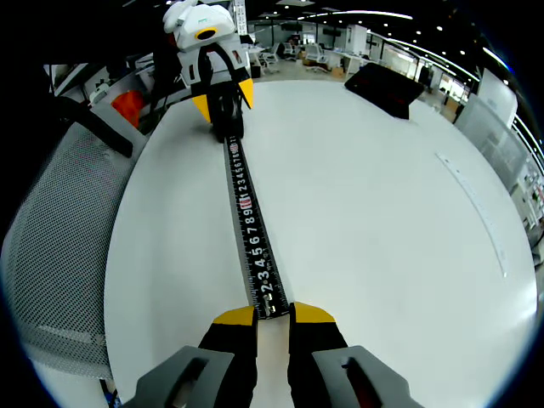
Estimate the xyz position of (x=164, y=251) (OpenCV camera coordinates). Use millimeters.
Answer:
(-110, 35, 154)

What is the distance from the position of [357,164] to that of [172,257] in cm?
24.4

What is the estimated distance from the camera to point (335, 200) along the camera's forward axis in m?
0.182

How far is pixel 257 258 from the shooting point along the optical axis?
5.50 inches

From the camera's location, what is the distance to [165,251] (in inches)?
6.08

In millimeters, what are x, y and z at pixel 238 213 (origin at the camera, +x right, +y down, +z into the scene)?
(-34, -2, 168)

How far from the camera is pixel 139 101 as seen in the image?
28.32 inches

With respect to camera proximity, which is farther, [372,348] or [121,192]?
[121,192]

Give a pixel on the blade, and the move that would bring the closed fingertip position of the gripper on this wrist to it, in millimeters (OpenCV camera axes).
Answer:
(252, 237), offset (-23, -44, 26)

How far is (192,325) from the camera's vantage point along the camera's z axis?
0.117 m

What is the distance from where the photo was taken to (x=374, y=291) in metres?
0.128

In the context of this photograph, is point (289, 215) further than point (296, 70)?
No

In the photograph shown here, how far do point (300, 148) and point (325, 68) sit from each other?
169.32 inches

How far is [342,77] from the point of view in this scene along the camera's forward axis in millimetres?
2755

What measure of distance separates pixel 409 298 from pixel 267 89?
52.4 cm

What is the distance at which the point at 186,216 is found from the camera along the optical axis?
0.581 ft

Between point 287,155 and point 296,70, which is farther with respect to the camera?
point 296,70

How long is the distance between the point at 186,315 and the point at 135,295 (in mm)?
64
